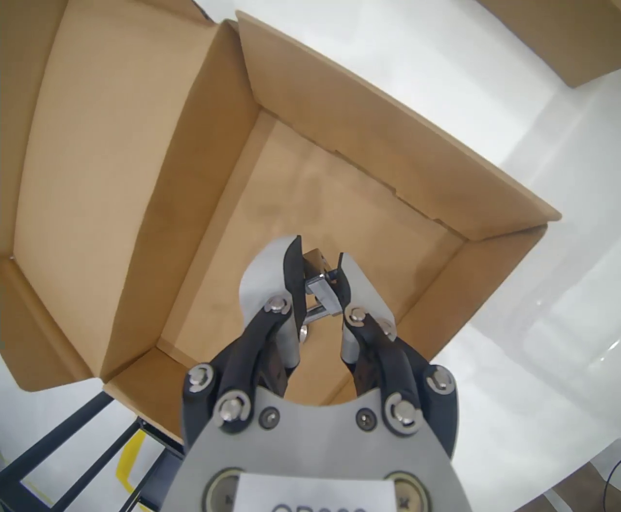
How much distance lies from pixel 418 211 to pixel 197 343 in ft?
0.872

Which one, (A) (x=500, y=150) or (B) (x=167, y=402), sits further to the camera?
(B) (x=167, y=402)

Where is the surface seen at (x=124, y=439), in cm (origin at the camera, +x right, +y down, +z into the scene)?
(-45.5, 45.9, 54.0)

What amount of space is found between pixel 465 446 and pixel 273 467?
32.1 centimetres

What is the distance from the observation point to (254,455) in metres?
0.052

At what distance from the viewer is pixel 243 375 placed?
2.69 inches

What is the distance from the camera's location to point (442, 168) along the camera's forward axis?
0.131 meters

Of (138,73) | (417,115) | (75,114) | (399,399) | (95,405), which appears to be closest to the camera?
(399,399)

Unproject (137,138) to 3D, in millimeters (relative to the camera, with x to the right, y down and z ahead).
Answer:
(-118, -83, 156)

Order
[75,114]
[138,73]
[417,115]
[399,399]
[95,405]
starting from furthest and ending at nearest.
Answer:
[95,405], [75,114], [138,73], [417,115], [399,399]

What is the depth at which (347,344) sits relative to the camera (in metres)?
0.092

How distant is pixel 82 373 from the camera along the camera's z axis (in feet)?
0.638

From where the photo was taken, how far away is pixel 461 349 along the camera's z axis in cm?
21.6

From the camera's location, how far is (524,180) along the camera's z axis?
0.172 m

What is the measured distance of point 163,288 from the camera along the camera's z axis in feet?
0.735

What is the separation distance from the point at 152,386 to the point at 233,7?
34.5 cm

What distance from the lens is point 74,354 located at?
20.1 cm

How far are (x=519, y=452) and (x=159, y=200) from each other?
0.450 meters

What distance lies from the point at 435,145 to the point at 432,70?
95 mm

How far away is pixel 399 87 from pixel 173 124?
0.162 metres

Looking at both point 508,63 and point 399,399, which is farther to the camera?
point 508,63

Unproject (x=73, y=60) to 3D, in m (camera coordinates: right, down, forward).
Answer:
(-0.198, -0.168, 0.173)
